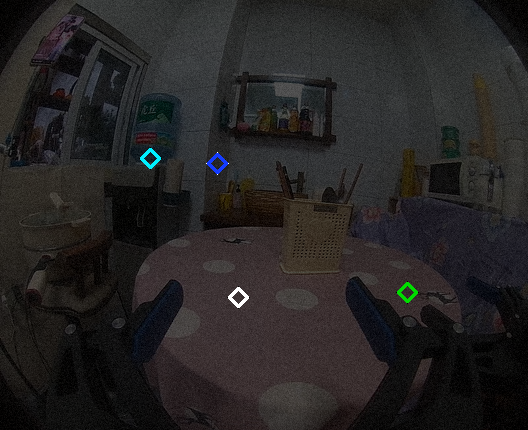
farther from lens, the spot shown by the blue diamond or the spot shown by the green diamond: spot shown by the blue diamond
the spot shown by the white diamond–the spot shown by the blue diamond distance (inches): 43.2
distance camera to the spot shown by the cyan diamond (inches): 35.5
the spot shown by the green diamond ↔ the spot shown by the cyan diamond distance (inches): 45.9
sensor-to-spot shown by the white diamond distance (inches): 12.2
